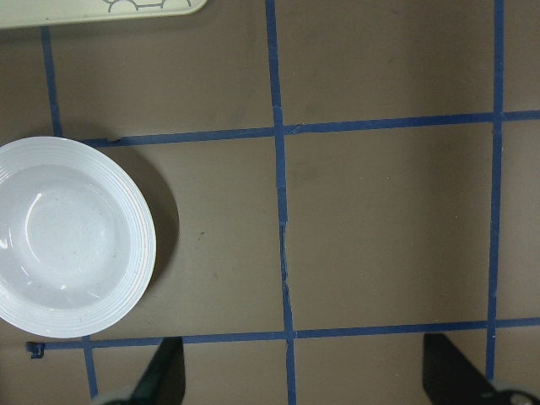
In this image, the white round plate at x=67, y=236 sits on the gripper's left.
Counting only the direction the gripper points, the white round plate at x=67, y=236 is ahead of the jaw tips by 11.4 inches.
